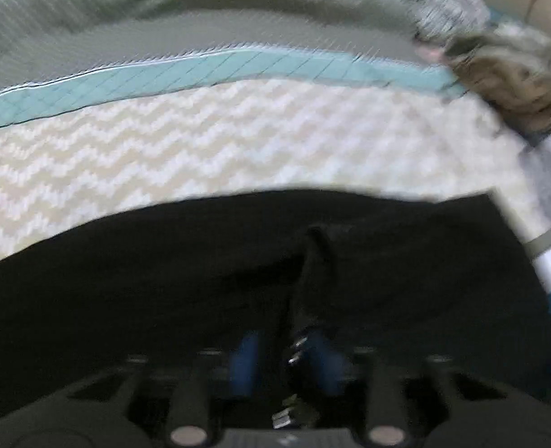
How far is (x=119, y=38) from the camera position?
1.290 ft

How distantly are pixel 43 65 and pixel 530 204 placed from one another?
0.645 metres

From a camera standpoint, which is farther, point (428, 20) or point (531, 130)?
point (428, 20)

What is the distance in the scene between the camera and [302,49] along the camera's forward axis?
0.438m

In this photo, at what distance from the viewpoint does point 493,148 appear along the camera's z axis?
376 millimetres

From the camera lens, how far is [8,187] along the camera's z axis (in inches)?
8.51

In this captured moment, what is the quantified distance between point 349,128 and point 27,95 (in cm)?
37.7

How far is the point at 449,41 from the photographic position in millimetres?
559

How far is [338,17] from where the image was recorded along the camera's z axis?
524mm

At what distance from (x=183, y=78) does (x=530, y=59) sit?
1.703ft

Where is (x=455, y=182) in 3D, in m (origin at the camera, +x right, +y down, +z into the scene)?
(0.184, -0.047, 0.312)

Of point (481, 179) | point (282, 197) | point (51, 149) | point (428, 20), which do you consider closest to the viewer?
point (282, 197)

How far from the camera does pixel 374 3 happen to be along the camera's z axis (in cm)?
54.0

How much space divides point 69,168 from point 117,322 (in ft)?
0.539

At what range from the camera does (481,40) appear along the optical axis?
457 mm

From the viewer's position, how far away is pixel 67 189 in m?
0.226

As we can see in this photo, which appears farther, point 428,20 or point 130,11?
point 428,20

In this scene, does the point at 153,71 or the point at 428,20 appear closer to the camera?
the point at 153,71

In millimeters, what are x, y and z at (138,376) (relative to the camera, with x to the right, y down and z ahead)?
(-38, 41, 80)

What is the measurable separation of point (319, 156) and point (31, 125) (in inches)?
11.60

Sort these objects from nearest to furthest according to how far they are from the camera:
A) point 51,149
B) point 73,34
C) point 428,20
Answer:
point 51,149
point 73,34
point 428,20

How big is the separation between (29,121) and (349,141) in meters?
0.333

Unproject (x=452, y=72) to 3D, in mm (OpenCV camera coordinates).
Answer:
(314, -284, 506)
